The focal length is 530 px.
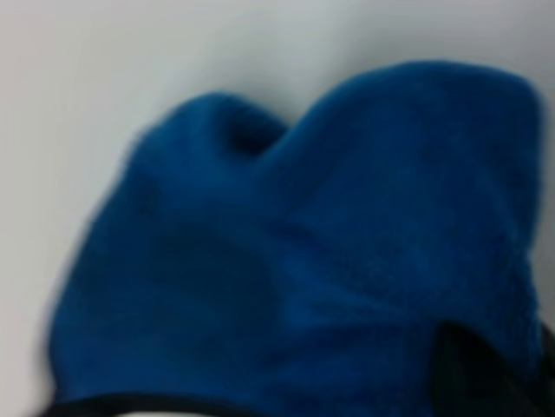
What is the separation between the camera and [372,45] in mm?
158

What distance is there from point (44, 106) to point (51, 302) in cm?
6.7

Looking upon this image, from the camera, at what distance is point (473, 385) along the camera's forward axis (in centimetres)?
9.5

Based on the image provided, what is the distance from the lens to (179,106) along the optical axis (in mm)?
167

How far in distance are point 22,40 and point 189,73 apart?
5.7cm

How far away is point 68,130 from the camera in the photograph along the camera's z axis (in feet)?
0.580

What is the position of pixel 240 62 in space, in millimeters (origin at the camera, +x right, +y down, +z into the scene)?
(-10, -47, 164)

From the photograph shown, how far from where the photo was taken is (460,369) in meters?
0.101

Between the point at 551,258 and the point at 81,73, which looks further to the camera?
the point at 81,73

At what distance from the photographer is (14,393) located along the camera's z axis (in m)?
0.195

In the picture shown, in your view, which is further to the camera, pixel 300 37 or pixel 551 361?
pixel 300 37

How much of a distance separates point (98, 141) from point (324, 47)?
8.0 centimetres

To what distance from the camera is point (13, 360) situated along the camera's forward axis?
0.192m

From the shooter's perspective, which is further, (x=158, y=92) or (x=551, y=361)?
(x=158, y=92)

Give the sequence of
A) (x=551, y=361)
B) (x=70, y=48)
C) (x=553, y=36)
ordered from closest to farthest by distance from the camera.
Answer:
(x=551, y=361)
(x=553, y=36)
(x=70, y=48)

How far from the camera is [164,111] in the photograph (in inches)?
6.71

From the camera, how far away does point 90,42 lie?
0.557 ft

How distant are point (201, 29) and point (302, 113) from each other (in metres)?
0.040

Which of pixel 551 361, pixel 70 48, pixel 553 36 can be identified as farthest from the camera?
pixel 70 48

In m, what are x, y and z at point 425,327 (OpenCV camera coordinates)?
(0.035, 0.026, 0.121)

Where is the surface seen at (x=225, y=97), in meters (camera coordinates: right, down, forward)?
(-0.015, -0.036, 0.164)

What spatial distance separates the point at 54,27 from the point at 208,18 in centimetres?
5.1

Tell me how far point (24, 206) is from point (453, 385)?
15.1 cm
